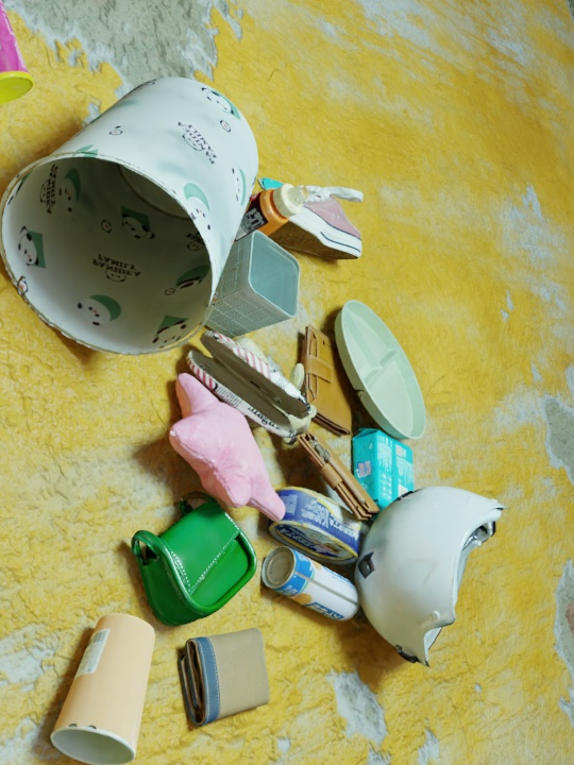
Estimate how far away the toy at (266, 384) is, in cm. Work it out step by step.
Opposite edges: (219, 333), (303, 433)
Real size: about 16.6 cm
Size in pixels = sqrt((303 - 219)^2 + (433 - 333)^2) = 131 px
Focal length: about 980 px
Distance = focal length * real size / size in pixels = 980 * 16.6 / 131 = 124.2 cm
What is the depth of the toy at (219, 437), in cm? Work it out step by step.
Opposite edges: (175, 381), (281, 519)
Real size: about 19.7 cm
Size in pixels = sqrt((281 - 175)^2 + (519 - 381)^2) = 174 px
Distance = focal length * real size / size in pixels = 980 * 19.7 / 174 = 111.0 cm
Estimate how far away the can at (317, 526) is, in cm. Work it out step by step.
Opposite edges: (277, 491), (365, 533)
Real size: about 12.2 cm
Size in pixels = sqrt((365 - 277)^2 + (533 - 491)^2) = 98 px
Distance = focal length * real size / size in pixels = 980 * 12.2 / 98 = 122.0 cm
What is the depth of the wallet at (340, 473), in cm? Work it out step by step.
Opposite edges: (300, 433), (372, 517)
Real size: about 14.2 cm
Size in pixels = sqrt((372 - 300)^2 + (517 - 433)^2) = 111 px
Distance = focal length * real size / size in pixels = 980 * 14.2 / 111 = 125.4 cm
